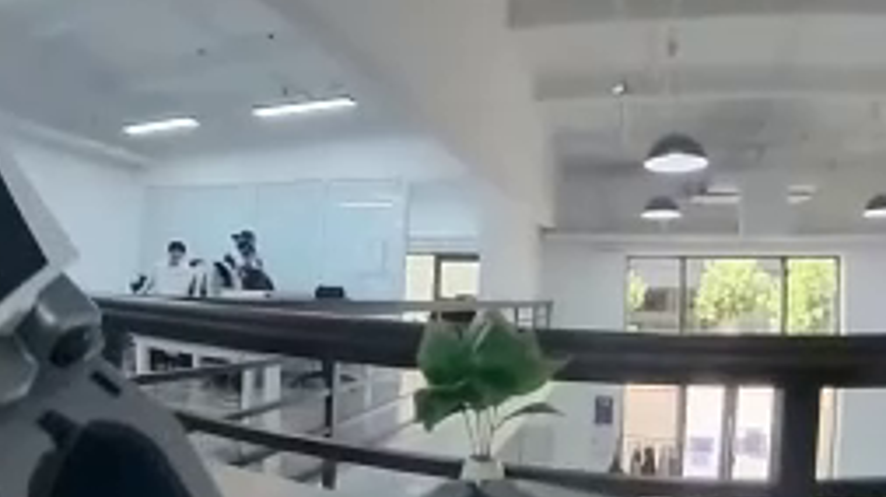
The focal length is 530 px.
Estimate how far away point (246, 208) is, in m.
5.531
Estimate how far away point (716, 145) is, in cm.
574.9
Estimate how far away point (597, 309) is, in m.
6.023
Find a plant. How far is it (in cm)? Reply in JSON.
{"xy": [474, 369], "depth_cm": 51.1}
